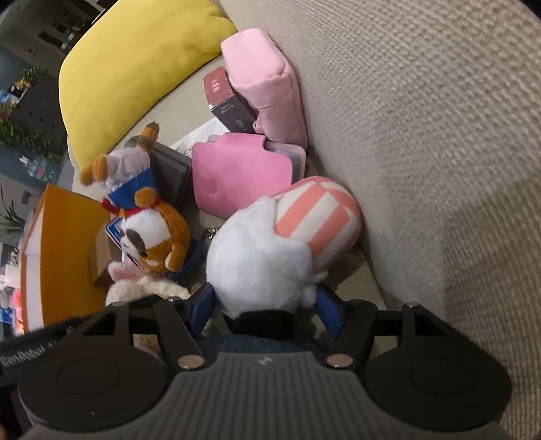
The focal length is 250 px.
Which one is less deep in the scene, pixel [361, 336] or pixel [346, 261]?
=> Pixel [361, 336].
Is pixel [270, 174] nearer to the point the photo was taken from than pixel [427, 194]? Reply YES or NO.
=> NO.
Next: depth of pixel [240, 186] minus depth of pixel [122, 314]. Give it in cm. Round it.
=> Around 11 centimeters.
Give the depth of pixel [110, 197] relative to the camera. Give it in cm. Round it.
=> Around 16 centimeters.
